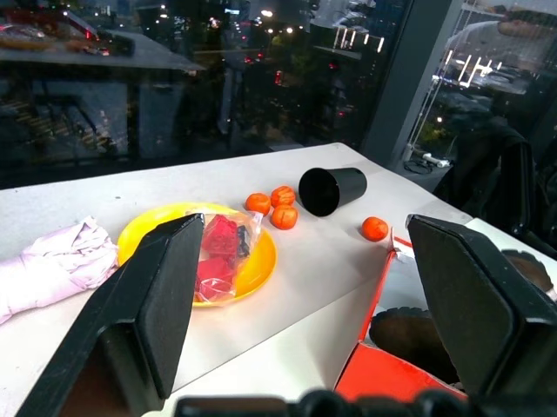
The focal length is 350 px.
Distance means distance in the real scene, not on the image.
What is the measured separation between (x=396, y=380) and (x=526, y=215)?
1076 millimetres

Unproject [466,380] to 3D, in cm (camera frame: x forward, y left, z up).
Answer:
(7.5, -4.1, -3.8)

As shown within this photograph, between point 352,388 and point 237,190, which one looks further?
point 237,190

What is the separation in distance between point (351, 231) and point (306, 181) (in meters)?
0.123

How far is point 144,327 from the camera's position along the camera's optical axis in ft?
0.205

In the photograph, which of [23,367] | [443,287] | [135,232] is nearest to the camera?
[443,287]

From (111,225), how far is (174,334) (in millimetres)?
439

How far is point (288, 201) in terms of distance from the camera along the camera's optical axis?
0.582 meters

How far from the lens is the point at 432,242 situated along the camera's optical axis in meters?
0.091

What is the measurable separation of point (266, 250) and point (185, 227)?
1.229 ft

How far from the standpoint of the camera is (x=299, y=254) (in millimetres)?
489

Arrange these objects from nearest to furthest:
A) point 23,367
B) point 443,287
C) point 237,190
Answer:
point 443,287 → point 23,367 → point 237,190

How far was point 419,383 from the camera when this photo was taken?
0.255m

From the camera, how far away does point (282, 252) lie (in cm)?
48.4

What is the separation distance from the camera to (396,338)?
0.331 m

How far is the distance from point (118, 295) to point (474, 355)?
0.243 ft

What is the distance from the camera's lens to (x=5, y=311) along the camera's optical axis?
29.8 cm

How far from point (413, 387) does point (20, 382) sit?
307mm

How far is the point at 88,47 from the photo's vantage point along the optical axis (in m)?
0.901

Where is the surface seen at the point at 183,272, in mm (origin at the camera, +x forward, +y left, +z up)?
(85, 24, -16)

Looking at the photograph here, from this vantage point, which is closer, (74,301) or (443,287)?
(443,287)

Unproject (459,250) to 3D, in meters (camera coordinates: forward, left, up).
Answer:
(0.078, -0.041, -0.010)
